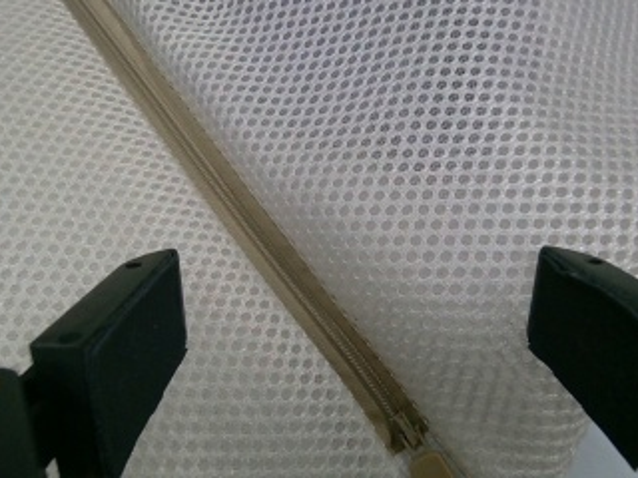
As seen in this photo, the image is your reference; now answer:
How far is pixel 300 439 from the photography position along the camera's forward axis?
0.134 metres

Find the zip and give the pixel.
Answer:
(268,247)

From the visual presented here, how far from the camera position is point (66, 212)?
153mm

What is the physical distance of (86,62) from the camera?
0.185 metres

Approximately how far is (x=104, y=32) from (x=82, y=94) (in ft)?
0.125

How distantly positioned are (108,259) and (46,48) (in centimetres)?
10.6

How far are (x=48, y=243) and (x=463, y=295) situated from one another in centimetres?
13.8

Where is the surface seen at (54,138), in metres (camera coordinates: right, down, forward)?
(-0.102, -0.039, 0.165)

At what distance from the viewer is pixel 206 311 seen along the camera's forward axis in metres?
0.145

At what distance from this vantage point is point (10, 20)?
0.187 metres

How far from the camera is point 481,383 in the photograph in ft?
0.405

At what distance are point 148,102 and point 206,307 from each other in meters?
0.095

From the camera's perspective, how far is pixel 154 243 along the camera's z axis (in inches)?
6.03

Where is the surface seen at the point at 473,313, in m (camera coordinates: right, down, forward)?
(0.043, 0.021, 0.121)

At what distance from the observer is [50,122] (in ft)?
0.552
